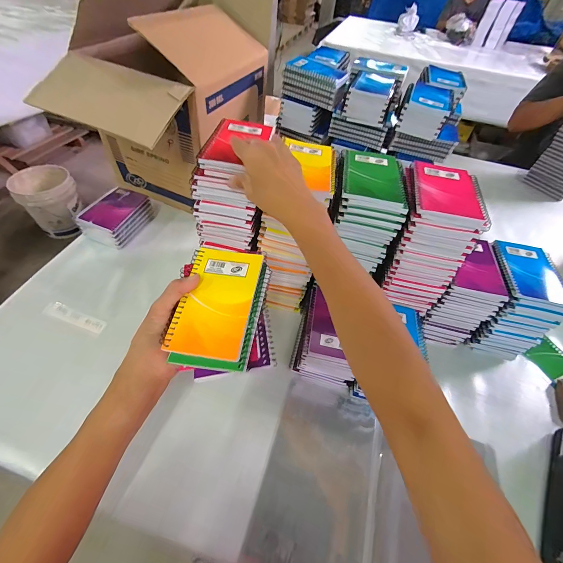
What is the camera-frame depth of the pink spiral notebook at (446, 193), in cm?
40.5
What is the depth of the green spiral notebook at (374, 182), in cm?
41.7
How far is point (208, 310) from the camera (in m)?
0.314
